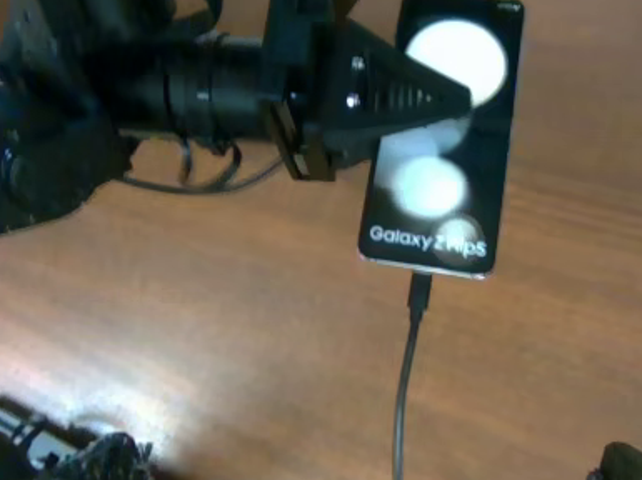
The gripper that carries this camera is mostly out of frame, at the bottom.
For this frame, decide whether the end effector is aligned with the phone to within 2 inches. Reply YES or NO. YES
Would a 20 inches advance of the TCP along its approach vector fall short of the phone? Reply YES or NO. NO
